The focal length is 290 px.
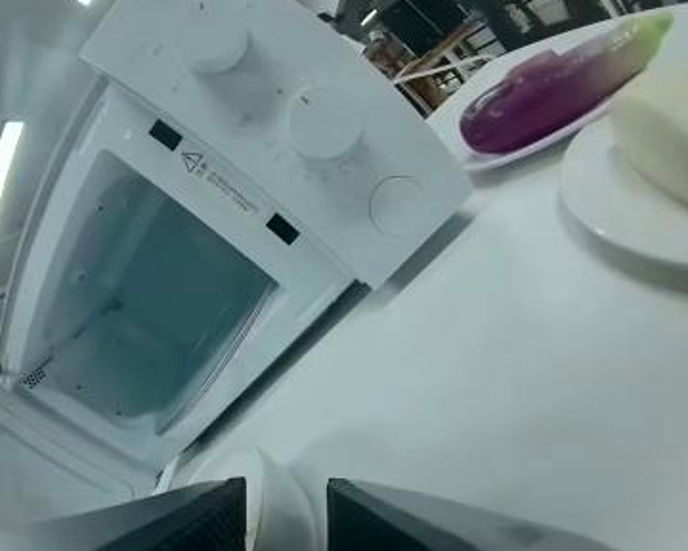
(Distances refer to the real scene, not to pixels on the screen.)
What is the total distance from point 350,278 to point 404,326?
6.1 cm

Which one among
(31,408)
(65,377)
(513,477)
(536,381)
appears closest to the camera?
(513,477)

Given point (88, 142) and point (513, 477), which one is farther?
point (88, 142)

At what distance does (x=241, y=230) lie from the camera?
192 millimetres

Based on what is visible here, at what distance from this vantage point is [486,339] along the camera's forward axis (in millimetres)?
127

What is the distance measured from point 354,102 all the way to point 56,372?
404 millimetres

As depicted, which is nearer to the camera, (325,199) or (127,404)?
(325,199)

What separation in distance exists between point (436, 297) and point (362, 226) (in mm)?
60

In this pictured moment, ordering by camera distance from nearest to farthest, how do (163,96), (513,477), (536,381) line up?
(513,477), (536,381), (163,96)

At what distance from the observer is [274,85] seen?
14.2 centimetres

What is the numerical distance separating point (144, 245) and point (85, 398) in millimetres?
251

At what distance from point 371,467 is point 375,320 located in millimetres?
103

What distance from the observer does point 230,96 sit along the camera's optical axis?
0.456 feet

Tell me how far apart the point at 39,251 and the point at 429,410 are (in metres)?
0.296

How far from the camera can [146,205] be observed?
0.339 meters

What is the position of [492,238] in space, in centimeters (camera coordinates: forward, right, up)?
(17.3, 8.9, 2.4)

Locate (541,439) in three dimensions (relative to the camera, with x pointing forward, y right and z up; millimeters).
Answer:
(80, 69, -50)

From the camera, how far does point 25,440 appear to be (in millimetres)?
143

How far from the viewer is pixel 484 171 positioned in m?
0.231

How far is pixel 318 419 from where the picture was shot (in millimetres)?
168

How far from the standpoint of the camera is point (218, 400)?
8.76 inches

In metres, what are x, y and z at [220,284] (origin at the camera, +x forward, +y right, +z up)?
(0.442, -0.200, -0.009)

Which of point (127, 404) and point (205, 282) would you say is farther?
point (205, 282)
